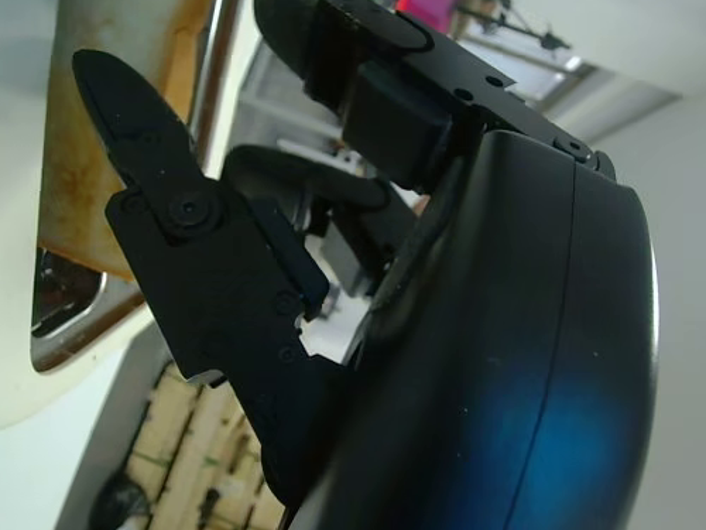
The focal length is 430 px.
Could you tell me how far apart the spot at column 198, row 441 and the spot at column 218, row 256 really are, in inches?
144.8 inches
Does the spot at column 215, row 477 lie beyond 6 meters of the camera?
no
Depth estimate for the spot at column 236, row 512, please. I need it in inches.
130.1 inches
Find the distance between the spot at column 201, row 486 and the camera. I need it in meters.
3.266 meters
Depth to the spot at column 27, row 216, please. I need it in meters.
0.105 meters
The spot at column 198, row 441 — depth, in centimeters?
331.6 centimeters
